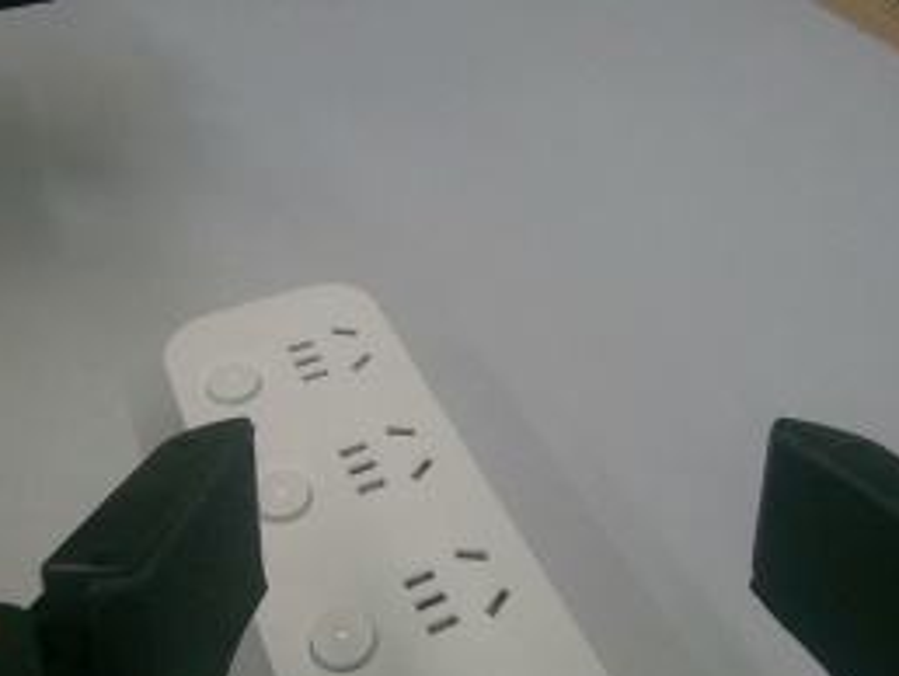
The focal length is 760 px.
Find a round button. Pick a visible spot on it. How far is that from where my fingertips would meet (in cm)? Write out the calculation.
Where the fingertips would meet: at (483, 461), depth ≈ 11.2 cm
Round button: at (346, 628), depth ≈ 17.4 cm
Ahead = object depth - fingertip depth = 17.4 - 11.2 = 6.2 cm
Right of the fingertips ≈ -2.7 cm
Down from the fingertips ≈ 4.2 cm
Distance = √(ahead² + right² + down²) = √(6.2² + (-2.7)² + 4.2²) = 8.0 cm
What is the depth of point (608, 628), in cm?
21.1
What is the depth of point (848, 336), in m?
0.288
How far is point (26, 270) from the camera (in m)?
0.296
